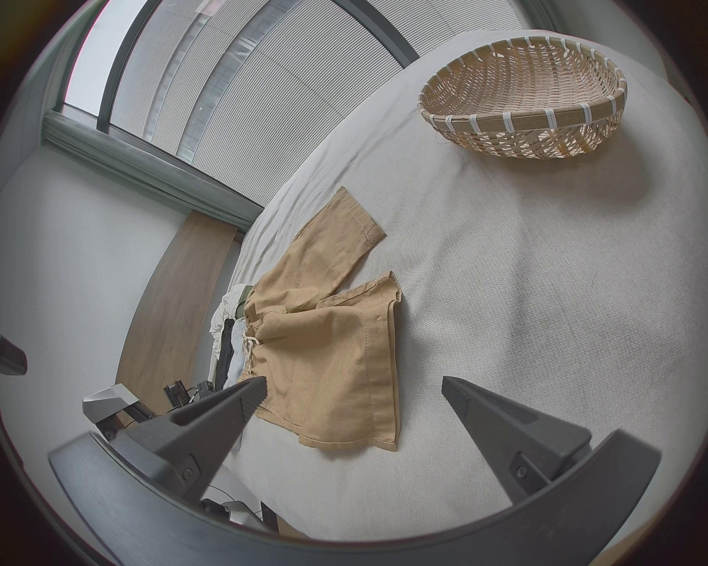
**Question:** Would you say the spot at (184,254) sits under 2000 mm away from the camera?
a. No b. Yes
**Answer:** b

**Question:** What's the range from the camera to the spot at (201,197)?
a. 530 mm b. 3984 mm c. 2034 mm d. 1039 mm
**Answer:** d

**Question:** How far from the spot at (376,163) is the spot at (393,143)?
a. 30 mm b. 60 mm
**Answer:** b

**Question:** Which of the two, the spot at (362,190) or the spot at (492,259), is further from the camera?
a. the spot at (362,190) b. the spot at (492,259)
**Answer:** a

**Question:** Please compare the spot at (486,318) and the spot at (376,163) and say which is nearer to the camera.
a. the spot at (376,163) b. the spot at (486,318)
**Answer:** b

